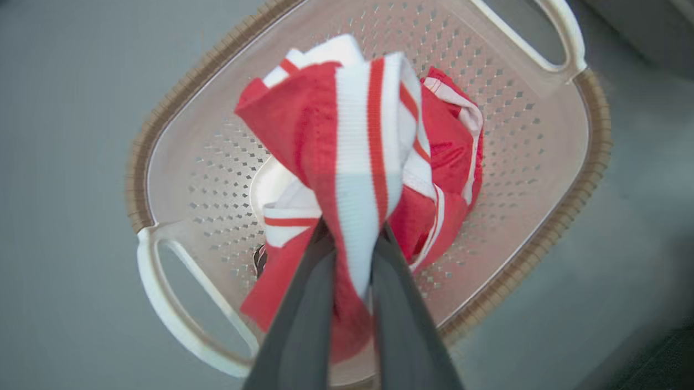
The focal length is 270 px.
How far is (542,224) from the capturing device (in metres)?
0.15

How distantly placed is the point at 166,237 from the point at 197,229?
32 millimetres

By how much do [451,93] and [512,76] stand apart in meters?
0.05

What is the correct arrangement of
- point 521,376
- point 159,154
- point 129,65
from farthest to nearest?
point 129,65
point 521,376
point 159,154

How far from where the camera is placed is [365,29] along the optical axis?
240 millimetres

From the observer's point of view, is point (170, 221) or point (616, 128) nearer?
point (170, 221)

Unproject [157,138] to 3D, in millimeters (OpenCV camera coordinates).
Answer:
(-125, -38, 175)

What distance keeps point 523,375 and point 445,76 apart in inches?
12.36

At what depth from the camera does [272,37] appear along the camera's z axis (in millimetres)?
194

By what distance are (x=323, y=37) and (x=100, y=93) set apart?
0.964 feet

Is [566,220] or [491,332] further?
[491,332]

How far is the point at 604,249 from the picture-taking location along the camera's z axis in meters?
0.29

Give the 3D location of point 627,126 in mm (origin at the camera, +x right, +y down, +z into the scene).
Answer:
(329, -80, 301)

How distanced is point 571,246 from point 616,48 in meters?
0.25

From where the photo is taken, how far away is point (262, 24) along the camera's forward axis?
180 mm

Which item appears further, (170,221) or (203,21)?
(203,21)

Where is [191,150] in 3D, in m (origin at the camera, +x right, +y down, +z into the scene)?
(-0.120, -0.034, 0.207)

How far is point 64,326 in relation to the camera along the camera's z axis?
0.989 ft

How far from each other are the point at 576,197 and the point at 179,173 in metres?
0.26

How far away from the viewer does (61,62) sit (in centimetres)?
31.3

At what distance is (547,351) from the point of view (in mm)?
279

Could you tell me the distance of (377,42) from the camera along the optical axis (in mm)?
251

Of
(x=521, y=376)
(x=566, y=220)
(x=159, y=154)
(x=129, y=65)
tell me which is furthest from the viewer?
(x=129, y=65)
